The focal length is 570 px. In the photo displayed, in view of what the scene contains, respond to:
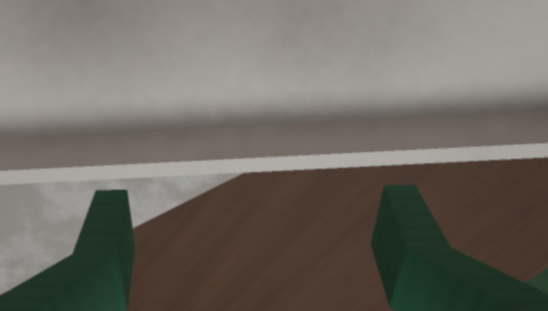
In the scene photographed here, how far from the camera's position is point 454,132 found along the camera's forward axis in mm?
183

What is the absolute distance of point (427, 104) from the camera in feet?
0.607

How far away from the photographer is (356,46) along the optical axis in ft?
0.549

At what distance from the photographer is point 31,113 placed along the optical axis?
0.562ft

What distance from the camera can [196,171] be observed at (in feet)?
0.571

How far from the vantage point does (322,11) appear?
158mm

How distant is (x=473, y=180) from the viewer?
21.9cm
